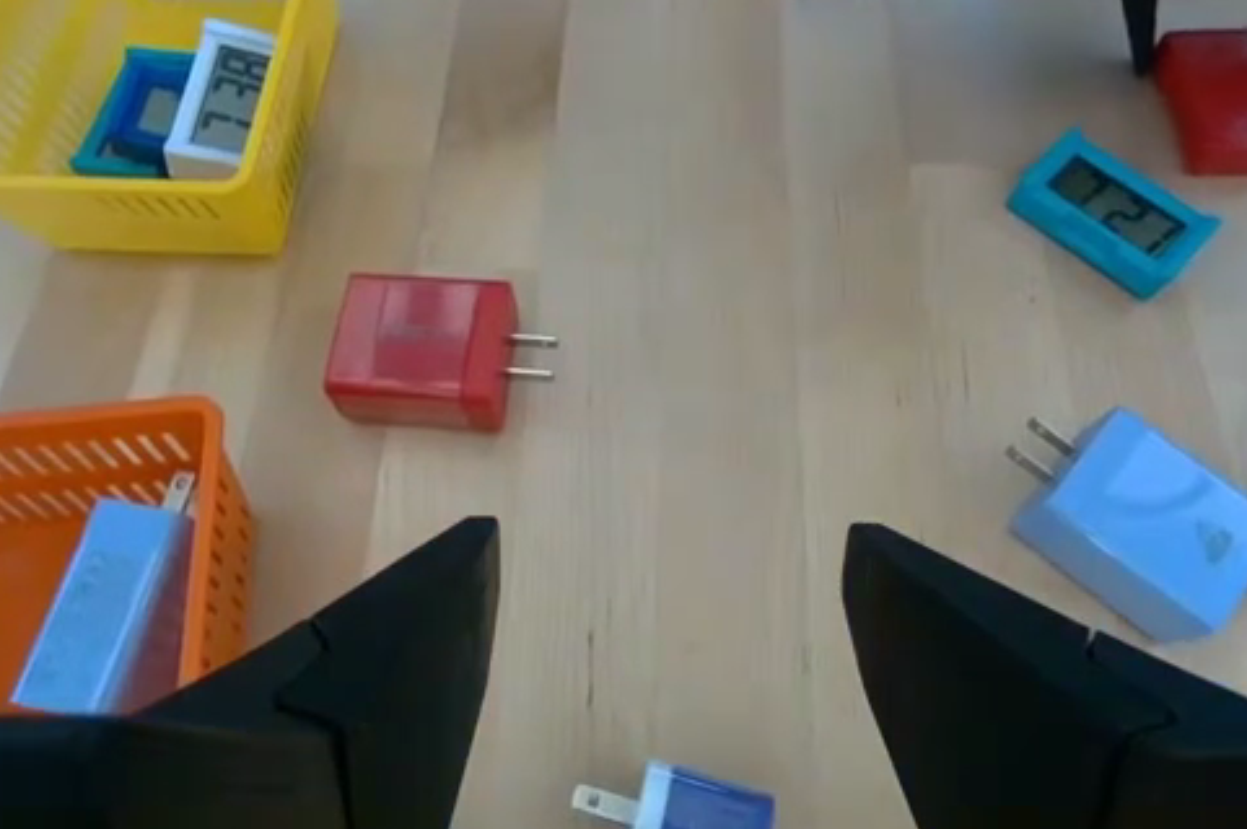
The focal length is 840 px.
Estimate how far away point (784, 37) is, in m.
0.359
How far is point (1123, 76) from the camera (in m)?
0.347
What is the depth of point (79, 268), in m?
0.316
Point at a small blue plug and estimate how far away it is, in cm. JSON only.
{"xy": [688, 819], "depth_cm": 21.0}
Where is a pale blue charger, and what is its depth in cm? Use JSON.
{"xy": [99, 607], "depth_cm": 21.6}
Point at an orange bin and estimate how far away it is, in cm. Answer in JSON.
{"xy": [1, 558], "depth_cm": 26.7}
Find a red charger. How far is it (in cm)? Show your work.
Pixel: (421, 345)
Edges: (332, 344), (513, 357)
Apparent size = sqrt((513 - 332)^2 + (357 - 344)^2) = 181 px
Actual size: about 5.8 cm
Distance = focal length * actual size / apparent size = 840 * 5.8 / 181 = 26.9 cm
